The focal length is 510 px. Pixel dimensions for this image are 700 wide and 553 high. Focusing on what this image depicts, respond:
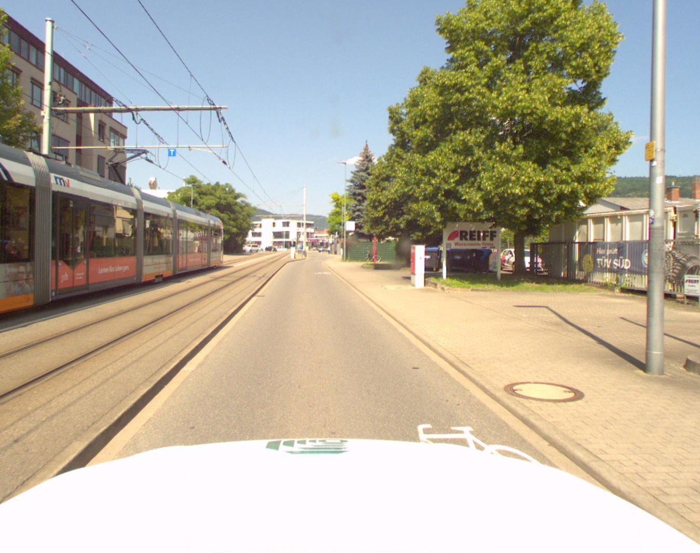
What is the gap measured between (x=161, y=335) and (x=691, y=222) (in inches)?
563

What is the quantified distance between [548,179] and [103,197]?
13.5m

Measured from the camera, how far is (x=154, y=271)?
1748cm

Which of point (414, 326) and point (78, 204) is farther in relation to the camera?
point (78, 204)

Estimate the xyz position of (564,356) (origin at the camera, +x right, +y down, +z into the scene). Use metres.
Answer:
(2.79, 1.03, 7.08)

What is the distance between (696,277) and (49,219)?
1556cm

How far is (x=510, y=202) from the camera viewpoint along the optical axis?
16.2 metres

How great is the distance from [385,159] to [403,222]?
16.6 feet

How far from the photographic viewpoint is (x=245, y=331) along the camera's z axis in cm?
916

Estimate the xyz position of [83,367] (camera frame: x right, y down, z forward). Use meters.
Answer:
(-3.06, 1.02, 5.55)

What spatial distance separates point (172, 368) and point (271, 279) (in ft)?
59.3

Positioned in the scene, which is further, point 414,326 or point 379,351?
point 414,326

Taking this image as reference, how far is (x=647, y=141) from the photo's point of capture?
609cm

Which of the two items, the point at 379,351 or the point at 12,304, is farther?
the point at 12,304

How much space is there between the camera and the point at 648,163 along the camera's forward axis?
19.9 ft

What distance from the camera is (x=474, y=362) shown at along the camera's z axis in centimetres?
678

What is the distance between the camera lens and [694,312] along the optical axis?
1226cm

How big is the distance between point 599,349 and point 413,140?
1422 centimetres

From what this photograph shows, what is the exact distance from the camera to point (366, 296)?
15591 mm

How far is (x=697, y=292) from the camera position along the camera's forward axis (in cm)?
1375

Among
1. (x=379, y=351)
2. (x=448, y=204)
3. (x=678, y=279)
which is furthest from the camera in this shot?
(x=448, y=204)

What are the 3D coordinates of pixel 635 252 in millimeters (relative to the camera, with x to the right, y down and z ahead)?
(8701, -781, 16551)

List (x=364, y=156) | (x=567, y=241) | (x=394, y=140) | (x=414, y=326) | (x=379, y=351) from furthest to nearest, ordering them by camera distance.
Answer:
(x=364, y=156)
(x=394, y=140)
(x=567, y=241)
(x=414, y=326)
(x=379, y=351)
